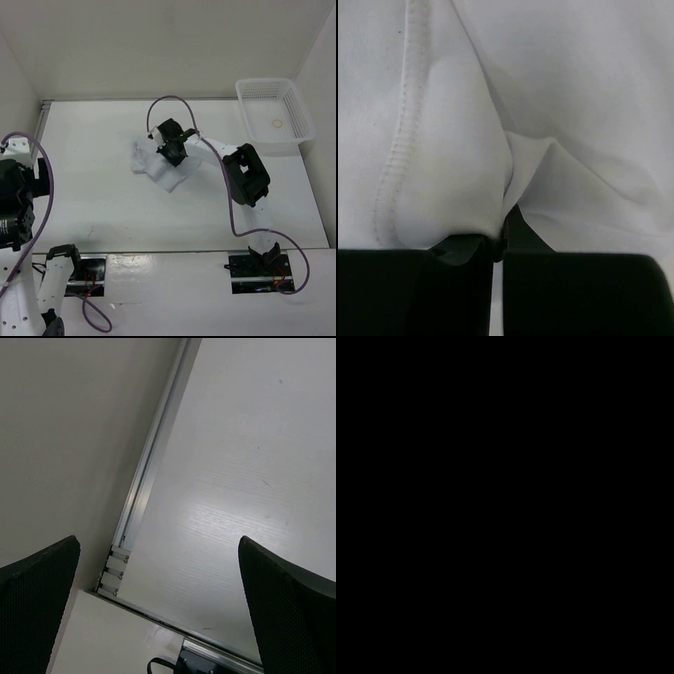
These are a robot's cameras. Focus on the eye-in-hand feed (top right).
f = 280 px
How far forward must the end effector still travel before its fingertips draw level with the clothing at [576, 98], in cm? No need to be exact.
4 cm along the approach axis.
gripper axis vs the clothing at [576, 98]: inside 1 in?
no
